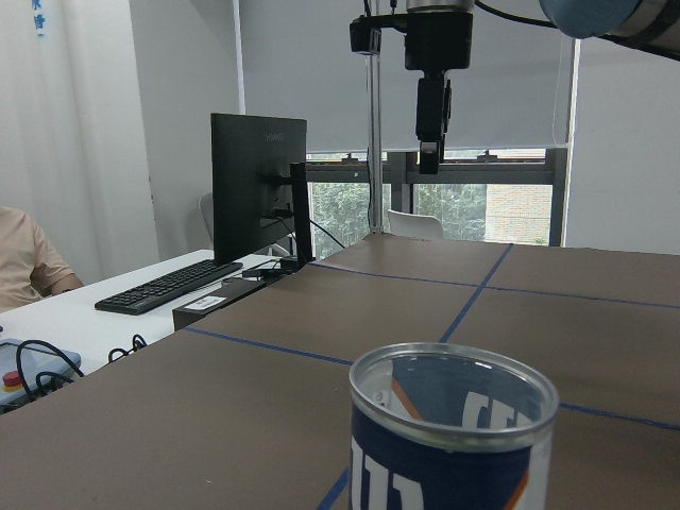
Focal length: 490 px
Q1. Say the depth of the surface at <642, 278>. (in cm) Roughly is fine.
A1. 98

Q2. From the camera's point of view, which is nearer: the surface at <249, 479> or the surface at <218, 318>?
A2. surface at <249, 479>

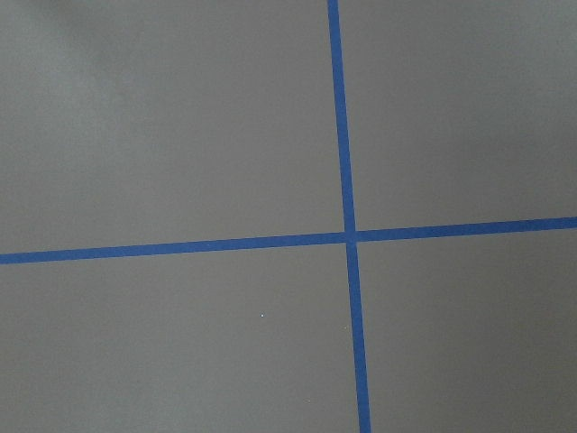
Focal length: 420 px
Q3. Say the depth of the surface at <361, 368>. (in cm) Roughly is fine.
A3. 37

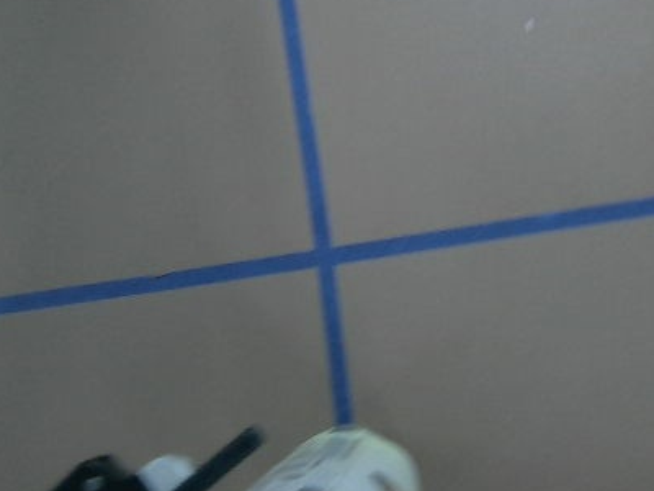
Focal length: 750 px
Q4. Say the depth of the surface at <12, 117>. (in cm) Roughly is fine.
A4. 45

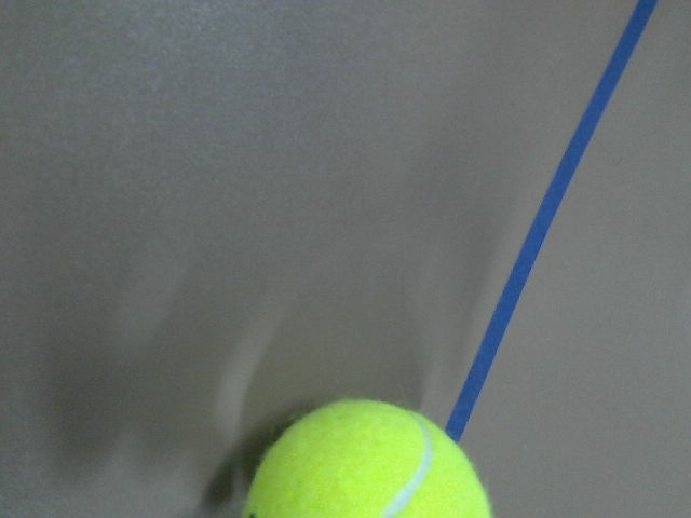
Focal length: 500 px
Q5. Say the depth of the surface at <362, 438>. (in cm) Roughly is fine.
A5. 13

